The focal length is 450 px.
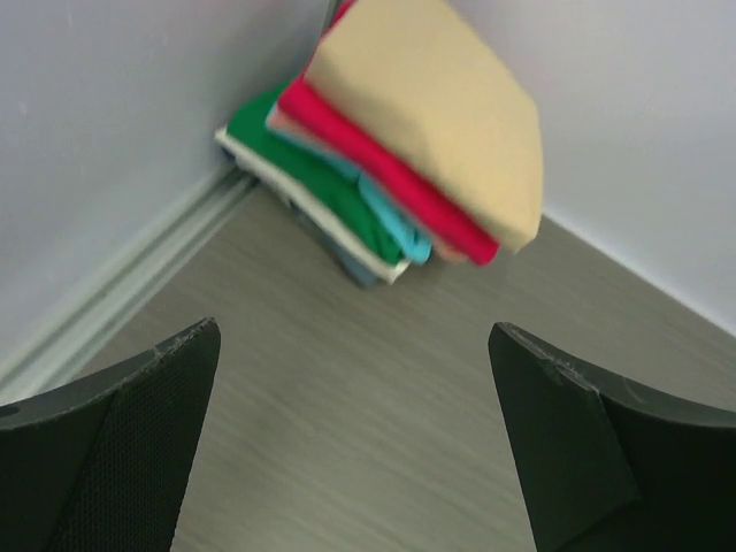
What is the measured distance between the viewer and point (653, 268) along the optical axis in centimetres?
63.9

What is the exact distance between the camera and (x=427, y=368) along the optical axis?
45.1 cm

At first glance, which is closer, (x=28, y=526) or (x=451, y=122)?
(x=28, y=526)

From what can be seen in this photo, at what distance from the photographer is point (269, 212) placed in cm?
48.6

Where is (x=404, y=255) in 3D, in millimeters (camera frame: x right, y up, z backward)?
(35, 22, -446)

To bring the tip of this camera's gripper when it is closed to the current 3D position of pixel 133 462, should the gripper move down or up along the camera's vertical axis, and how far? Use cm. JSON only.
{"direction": "down", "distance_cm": 2.0}

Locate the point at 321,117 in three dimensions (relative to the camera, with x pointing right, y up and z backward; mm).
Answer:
(-37, 125, -351)

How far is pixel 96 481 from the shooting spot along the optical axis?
8.0 cm

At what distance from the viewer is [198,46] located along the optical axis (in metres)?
0.36

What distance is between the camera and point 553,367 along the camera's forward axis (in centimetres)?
10.3

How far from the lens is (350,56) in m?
0.32

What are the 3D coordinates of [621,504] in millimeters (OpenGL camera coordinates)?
(44, -39, -77)

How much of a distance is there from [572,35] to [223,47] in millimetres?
372

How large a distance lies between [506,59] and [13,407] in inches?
23.12

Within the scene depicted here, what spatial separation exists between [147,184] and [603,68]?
494mm

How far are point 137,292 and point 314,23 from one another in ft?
1.23

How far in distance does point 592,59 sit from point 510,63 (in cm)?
9.1

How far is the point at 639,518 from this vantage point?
0.07 metres

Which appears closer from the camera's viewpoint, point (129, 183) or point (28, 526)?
point (28, 526)

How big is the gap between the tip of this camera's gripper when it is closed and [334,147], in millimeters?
253

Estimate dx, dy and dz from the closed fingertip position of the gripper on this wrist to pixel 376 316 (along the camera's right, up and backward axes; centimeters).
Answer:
(1.1, -2.1, -31.3)

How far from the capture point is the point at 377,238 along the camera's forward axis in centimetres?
42.6

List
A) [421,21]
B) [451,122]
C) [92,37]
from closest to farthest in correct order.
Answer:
1. [92,37]
2. [451,122]
3. [421,21]

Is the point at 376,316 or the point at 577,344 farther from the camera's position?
the point at 577,344

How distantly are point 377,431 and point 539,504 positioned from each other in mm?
303

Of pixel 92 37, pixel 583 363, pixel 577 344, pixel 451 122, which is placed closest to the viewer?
pixel 583 363

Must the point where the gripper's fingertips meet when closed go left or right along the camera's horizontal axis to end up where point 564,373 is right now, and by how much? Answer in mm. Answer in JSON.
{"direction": "right", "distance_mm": 46}
